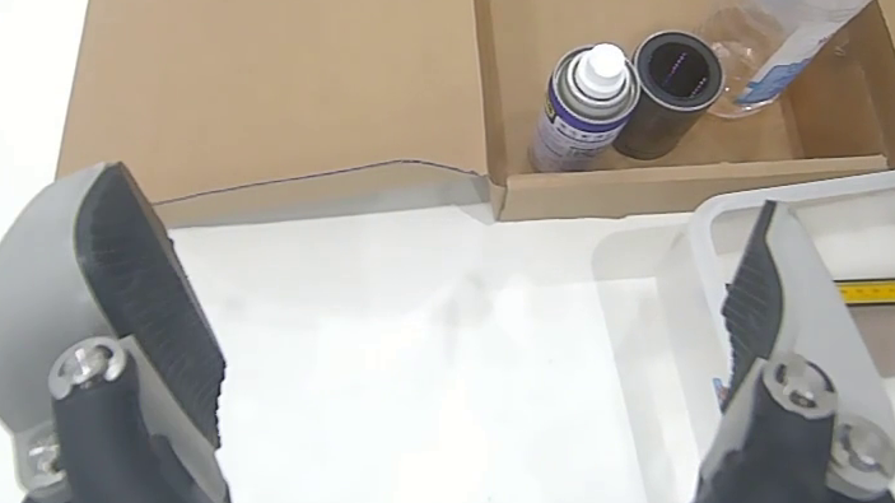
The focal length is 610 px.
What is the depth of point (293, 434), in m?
0.331
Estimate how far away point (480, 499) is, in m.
0.321
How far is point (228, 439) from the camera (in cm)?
33.0
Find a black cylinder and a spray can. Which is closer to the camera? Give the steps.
Black cylinder: pixel (680, 73), depth ≈ 34.3 cm
Spray can: pixel (595, 82), depth ≈ 28.9 cm
Comparison: 28.9 < 34.3
Answer: spray can
